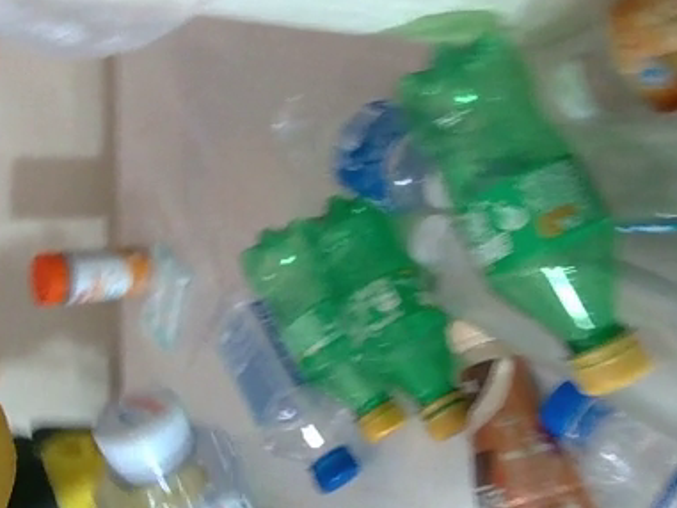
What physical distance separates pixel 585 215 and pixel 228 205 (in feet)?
1.320

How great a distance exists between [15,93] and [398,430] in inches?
22.98

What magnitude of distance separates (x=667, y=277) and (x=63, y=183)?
694 millimetres

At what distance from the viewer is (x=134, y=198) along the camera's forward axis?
764 mm

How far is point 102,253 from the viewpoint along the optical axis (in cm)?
70.5

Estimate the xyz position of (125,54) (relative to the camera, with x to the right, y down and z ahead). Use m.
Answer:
(-0.240, -0.225, 0.768)

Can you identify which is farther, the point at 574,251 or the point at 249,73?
the point at 249,73

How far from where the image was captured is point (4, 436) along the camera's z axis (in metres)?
0.097

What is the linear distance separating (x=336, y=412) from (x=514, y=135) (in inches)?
11.18

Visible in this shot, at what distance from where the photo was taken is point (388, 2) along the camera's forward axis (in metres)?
0.277

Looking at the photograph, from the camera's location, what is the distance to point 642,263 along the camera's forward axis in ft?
1.065

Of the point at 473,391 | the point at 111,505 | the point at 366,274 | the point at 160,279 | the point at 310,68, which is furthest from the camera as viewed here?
the point at 160,279

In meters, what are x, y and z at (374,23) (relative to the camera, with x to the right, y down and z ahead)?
(0.016, -0.104, 0.307)

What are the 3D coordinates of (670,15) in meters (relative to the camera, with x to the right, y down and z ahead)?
(0.138, -0.099, 0.280)

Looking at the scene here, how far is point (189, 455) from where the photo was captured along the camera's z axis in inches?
10.28

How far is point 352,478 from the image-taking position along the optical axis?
19.90 inches

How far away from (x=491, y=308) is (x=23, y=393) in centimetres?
60.2

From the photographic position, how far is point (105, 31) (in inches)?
8.82

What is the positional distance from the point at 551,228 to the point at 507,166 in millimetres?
31

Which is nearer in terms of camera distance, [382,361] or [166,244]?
[382,361]

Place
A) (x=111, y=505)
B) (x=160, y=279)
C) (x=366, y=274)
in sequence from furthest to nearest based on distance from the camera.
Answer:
(x=160, y=279), (x=366, y=274), (x=111, y=505)

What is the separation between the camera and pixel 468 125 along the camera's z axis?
29.7 centimetres

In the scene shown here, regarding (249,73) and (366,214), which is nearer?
(366,214)
